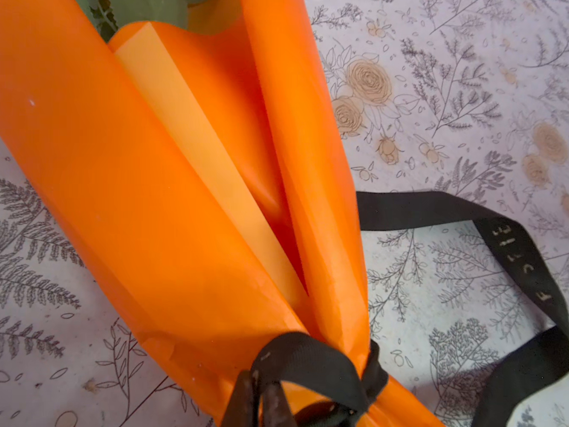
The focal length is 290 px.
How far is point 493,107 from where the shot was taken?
0.269 meters

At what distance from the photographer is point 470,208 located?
0.209 meters

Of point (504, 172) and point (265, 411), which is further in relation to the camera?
point (504, 172)

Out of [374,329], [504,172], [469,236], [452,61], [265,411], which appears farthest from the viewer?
[452,61]

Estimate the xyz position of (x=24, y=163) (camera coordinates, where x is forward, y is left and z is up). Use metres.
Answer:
(0.101, 0.099, 0.018)

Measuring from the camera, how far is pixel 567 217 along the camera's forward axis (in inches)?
10.12

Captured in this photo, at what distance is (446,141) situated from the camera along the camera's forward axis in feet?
0.779

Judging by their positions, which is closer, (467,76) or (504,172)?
(504,172)

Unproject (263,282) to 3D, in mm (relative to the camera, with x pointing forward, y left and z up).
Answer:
(109, 9, -25)

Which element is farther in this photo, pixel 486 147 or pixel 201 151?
pixel 486 147

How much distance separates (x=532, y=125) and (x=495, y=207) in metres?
0.103

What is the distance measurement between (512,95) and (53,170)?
35.5 centimetres

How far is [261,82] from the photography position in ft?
0.364

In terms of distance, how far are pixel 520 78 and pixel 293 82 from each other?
0.293m

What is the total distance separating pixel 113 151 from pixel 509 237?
25.1 centimetres

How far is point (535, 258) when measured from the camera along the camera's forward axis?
21.3 centimetres

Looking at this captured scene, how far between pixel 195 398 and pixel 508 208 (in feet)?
0.834

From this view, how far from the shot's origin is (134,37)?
10.9 cm

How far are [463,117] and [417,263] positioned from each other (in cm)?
13.3

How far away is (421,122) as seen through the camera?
235 millimetres

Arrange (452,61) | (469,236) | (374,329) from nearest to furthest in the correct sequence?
(374,329) < (469,236) < (452,61)

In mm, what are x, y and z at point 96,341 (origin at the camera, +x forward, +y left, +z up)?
(125, 88, -56)

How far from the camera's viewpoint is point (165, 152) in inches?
4.14
